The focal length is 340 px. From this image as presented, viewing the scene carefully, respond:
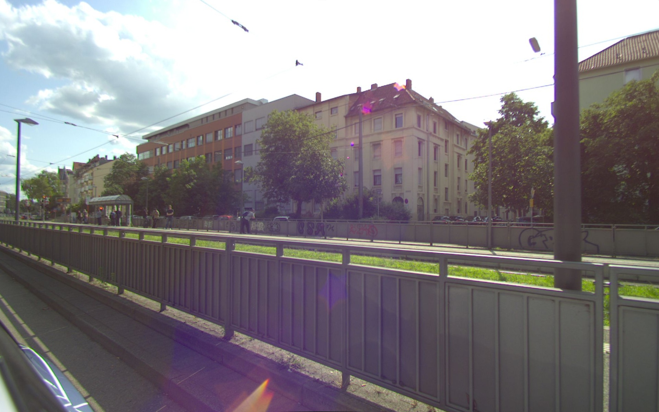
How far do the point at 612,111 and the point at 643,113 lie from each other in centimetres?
123

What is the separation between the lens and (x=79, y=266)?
648 cm

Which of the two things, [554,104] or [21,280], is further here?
[21,280]

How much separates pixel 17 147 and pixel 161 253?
6.16 meters

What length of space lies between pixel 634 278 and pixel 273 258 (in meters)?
9.75

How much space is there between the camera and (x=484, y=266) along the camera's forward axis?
1007 centimetres

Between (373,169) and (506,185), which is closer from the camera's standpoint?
(506,185)

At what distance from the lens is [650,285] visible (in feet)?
23.0

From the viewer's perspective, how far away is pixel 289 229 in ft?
63.4

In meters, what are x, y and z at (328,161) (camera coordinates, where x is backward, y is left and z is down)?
(-29.70, -0.41, -3.62)

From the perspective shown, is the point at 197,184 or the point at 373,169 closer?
the point at 373,169

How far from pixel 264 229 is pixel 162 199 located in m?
40.0

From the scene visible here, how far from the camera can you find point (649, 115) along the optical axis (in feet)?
59.7

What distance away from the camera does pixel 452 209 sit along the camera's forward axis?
51.8 metres

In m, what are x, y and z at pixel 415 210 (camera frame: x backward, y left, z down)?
(-42.45, -11.24, 0.66)

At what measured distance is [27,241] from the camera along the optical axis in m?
9.74

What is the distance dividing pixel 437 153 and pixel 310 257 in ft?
132

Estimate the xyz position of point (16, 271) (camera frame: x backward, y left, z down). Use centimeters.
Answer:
(-797, 717, 152)

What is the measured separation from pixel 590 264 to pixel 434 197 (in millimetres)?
38861

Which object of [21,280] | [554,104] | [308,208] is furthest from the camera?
[308,208]

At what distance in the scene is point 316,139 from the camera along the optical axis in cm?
3553

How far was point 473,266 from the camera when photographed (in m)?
10.1

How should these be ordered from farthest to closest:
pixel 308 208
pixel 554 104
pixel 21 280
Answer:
pixel 308 208 > pixel 21 280 > pixel 554 104
